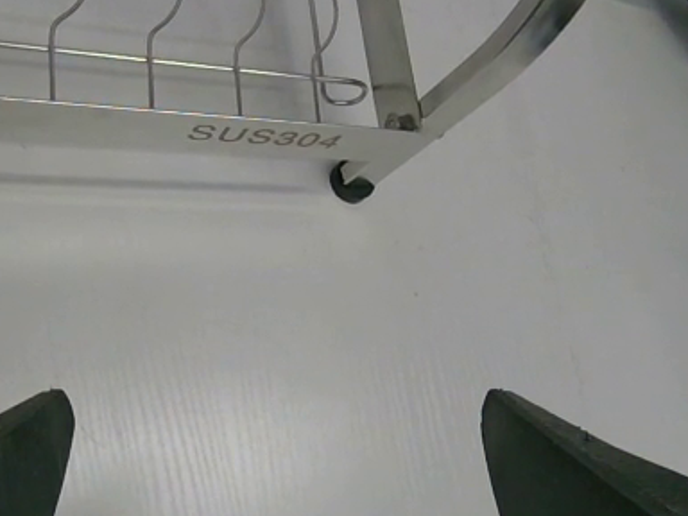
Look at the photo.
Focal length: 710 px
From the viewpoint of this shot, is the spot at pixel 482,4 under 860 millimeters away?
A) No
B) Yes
B)
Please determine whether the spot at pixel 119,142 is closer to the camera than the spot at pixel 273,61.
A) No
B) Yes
B)
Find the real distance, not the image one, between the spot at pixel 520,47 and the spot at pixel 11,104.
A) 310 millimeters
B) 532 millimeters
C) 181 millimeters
C)
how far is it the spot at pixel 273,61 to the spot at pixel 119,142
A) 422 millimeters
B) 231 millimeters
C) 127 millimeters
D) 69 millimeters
C)
